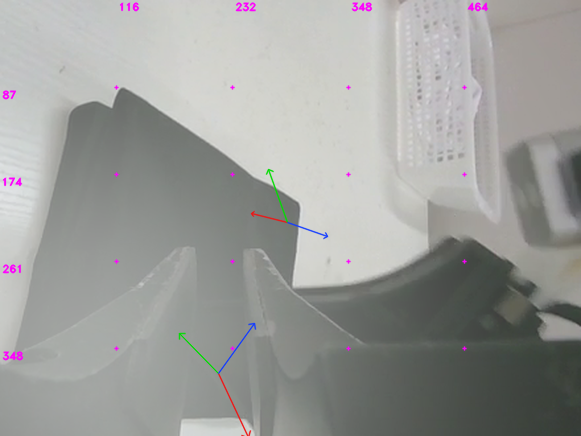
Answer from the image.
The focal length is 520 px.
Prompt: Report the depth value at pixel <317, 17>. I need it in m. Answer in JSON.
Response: {"result_m": 0.535}

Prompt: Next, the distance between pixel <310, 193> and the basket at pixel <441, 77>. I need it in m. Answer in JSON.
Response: {"result_m": 0.346}

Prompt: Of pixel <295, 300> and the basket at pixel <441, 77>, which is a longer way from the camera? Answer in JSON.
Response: {"result": "basket at pixel <441, 77>"}

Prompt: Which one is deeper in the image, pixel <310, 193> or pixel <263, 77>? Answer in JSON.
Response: {"result": "pixel <310, 193>"}

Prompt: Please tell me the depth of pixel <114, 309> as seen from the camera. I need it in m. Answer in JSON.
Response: {"result_m": 0.094}

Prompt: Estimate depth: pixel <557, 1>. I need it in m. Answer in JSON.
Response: {"result_m": 0.845}

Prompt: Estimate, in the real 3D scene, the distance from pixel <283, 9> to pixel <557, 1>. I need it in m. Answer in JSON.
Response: {"result_m": 0.586}

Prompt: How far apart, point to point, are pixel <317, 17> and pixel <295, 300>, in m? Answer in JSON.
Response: {"result_m": 0.489}

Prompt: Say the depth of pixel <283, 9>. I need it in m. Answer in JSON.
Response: {"result_m": 0.471}

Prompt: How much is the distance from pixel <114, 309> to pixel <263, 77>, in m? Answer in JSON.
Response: {"result_m": 0.366}

